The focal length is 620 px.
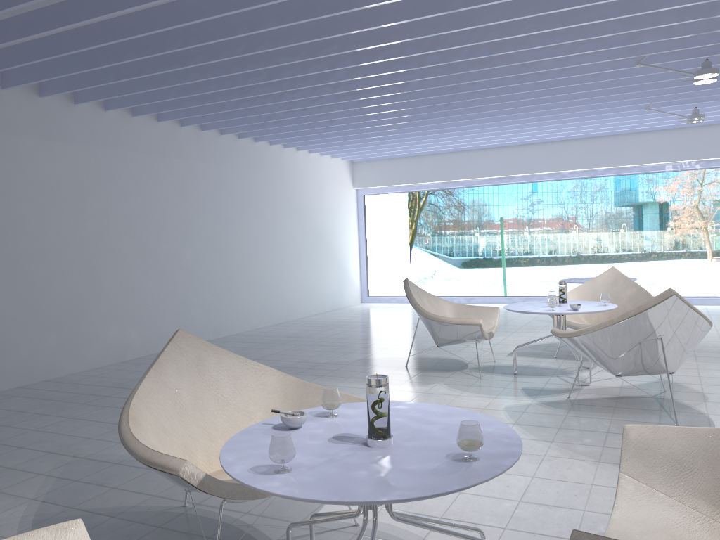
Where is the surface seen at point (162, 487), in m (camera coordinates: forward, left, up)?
(2.86, 0.90, -1.00)

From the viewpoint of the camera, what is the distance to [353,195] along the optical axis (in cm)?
1079

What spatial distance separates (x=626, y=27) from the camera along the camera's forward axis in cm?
430

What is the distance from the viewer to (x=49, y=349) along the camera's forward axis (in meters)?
5.46

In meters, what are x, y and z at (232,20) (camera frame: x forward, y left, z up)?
(4.05, 0.83, 1.62)

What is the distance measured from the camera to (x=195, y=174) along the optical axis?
23.6 ft

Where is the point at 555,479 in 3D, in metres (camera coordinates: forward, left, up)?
(2.76, -0.86, -0.93)

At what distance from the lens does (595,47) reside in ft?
15.5

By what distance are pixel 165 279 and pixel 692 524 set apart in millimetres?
5903

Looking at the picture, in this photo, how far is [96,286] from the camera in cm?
593

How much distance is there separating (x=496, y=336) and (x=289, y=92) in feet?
10.9

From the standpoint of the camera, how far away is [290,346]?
6.62 meters

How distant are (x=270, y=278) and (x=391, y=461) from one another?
7.07 metres

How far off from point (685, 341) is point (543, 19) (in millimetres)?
2278

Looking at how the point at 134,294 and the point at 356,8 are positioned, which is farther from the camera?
the point at 134,294

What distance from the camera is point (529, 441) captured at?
10.7 ft

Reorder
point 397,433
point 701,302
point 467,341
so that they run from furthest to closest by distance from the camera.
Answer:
point 701,302, point 467,341, point 397,433

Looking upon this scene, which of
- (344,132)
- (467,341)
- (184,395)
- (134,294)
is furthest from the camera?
(344,132)

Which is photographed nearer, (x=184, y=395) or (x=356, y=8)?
(x=184, y=395)

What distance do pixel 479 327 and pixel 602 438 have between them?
5.01ft

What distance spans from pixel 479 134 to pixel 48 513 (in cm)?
734

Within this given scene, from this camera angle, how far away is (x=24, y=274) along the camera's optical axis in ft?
17.3

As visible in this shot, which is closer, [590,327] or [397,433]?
[397,433]
